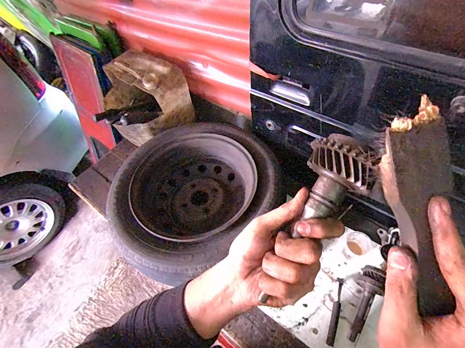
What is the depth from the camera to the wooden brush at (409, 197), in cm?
19.0
